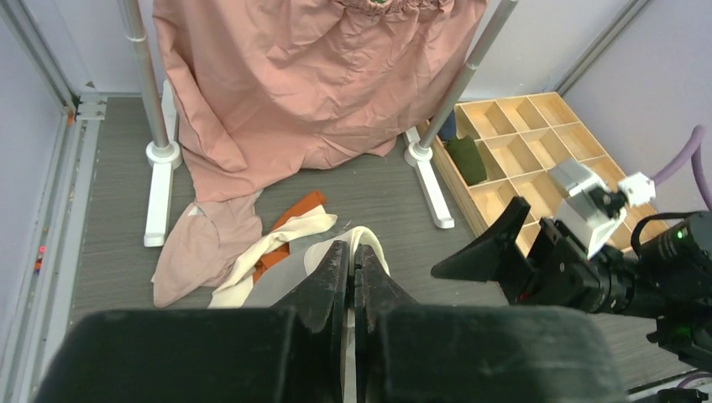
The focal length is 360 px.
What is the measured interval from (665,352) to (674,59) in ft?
1.980

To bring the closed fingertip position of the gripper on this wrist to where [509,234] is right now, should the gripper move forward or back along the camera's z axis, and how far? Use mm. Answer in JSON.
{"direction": "forward", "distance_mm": 214}

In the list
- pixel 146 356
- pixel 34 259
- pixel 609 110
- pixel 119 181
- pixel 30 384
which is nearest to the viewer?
pixel 146 356

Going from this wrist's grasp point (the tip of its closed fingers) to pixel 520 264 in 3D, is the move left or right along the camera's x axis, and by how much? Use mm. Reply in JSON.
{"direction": "right", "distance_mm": 167}

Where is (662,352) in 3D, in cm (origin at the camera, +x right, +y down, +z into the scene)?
(58.7, 28.4, 68.7)

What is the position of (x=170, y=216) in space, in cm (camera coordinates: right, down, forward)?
(-31.3, 2.1, 60.9)

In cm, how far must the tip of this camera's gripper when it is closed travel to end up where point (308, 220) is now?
48.6

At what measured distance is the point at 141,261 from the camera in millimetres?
566

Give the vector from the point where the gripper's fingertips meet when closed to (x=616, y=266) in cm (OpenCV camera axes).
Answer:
(23.3, 3.7, 16.7)

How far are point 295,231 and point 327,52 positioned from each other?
28.1cm

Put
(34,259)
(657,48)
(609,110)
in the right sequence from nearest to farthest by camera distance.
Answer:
(34,259) < (657,48) < (609,110)

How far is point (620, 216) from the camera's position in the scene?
27.8cm

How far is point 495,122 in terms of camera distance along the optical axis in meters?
0.901

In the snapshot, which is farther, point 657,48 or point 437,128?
point 657,48

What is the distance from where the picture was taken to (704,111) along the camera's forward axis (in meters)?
0.727

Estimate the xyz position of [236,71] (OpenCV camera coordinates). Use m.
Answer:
(-0.167, -0.186, 0.507)

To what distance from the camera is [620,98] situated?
2.876ft

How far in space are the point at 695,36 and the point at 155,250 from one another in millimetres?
1103

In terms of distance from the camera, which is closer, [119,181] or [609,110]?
[119,181]

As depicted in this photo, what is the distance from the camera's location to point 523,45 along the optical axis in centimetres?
85.3

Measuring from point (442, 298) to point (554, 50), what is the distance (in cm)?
68.9

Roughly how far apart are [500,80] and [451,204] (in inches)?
16.46

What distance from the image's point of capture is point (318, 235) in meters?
0.626

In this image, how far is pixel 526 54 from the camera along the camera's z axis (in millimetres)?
882

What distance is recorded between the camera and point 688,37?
740mm

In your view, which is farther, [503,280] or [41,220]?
[41,220]

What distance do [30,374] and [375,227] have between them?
1.791 ft
